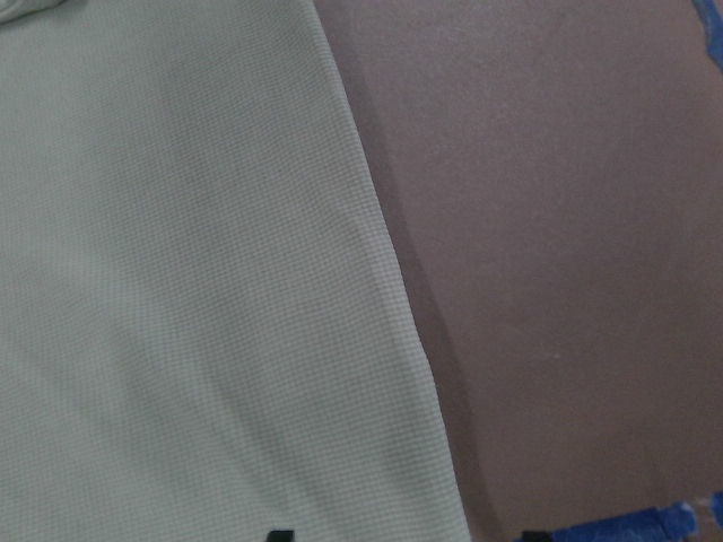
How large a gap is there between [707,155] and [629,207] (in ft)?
0.10

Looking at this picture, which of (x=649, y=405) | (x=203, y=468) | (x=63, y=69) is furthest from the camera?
(x=63, y=69)

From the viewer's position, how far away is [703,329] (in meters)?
0.16

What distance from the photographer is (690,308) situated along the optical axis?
164 millimetres

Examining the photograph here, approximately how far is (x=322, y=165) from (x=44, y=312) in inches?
5.07

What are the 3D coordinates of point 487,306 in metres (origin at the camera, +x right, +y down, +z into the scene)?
(0.042, 0.013, 0.178)

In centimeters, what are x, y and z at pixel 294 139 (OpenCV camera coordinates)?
(-2.7, -5.1, 20.5)

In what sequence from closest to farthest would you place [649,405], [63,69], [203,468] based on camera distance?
[649,405]
[203,468]
[63,69]

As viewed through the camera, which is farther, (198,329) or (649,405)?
(198,329)

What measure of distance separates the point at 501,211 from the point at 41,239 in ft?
0.61

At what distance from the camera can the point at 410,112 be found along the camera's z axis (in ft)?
0.65

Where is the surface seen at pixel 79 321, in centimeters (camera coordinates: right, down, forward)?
(-11.3, 2.1, 20.9)

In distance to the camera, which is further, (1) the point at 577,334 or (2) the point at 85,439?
(2) the point at 85,439

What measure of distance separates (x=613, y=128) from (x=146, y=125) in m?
0.18

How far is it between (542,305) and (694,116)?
0.08 meters

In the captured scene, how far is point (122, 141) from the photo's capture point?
0.22 m

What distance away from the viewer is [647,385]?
0.16m

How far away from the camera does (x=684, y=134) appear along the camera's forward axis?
176 mm

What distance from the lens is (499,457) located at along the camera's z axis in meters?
0.17

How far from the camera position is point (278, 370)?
187 millimetres

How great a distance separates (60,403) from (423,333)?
14.3 centimetres

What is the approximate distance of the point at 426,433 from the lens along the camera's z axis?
167mm

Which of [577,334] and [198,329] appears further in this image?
[198,329]
